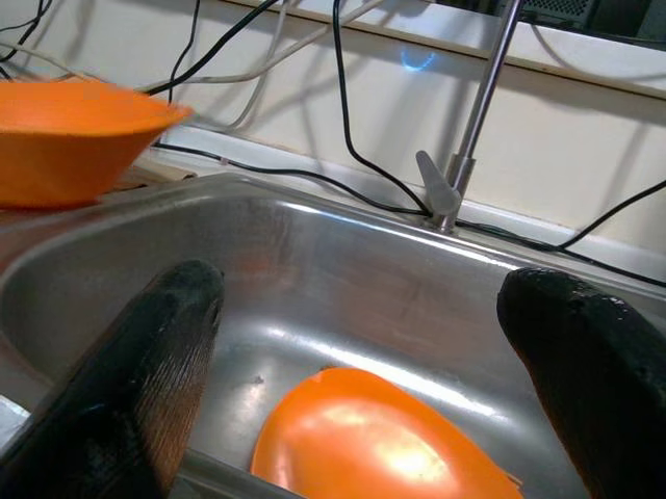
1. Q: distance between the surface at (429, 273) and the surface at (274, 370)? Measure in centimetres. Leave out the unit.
20.1
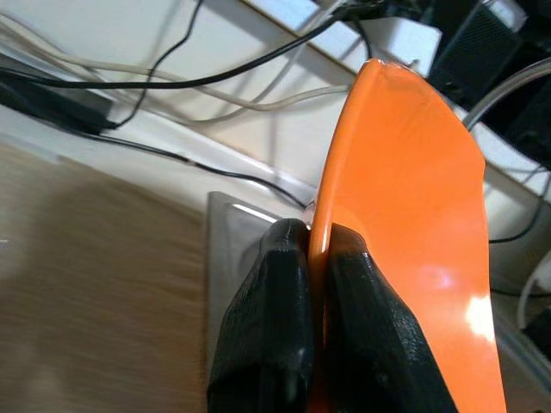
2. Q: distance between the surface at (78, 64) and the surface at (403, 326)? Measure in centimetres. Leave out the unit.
43.8
